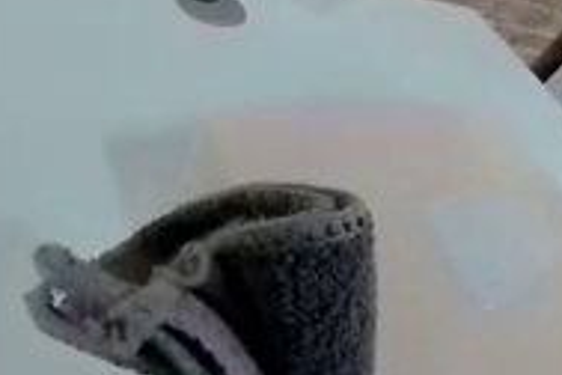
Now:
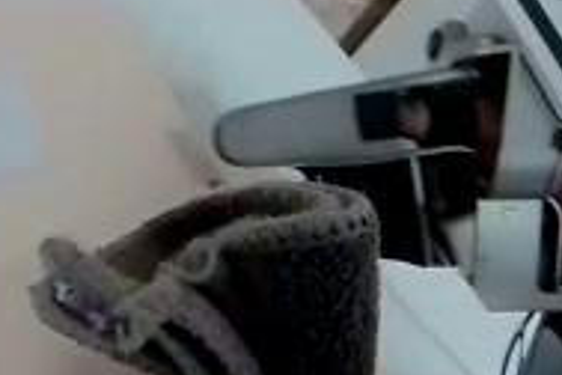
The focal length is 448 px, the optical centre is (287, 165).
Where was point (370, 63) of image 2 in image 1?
hidden
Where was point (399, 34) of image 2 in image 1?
out of view
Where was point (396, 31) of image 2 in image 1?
out of view
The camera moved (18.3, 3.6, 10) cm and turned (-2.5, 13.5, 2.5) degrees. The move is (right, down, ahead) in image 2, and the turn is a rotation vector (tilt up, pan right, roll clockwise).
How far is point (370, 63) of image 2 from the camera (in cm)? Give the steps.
In image 1: hidden, so can't triangulate
Depth by eye ≈ 107.8 cm
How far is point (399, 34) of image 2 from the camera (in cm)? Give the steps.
In image 1: out of view, so can't triangulate
Depth by eye ≈ 101.7 cm
